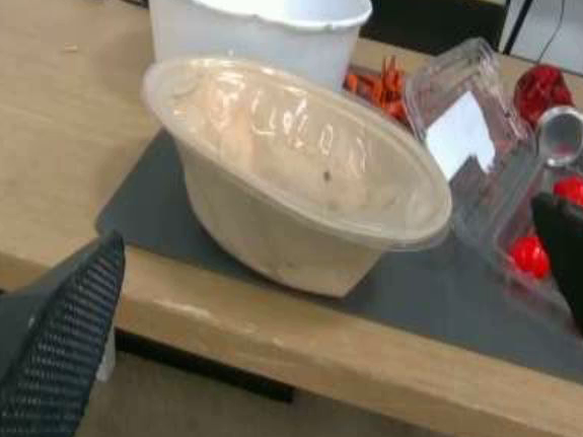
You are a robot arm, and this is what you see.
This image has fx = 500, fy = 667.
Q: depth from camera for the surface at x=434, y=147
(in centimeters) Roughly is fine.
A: That's 35 centimeters.
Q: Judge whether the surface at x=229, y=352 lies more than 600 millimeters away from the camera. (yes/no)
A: No.
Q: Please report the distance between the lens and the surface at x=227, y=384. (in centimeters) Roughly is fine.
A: It's about 117 centimeters away.
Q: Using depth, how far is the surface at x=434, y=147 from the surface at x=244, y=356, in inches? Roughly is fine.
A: Just about 7 inches.
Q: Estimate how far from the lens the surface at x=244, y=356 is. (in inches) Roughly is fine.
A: Around 11 inches.
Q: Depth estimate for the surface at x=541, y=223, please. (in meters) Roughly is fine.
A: It's about 0.12 meters away.
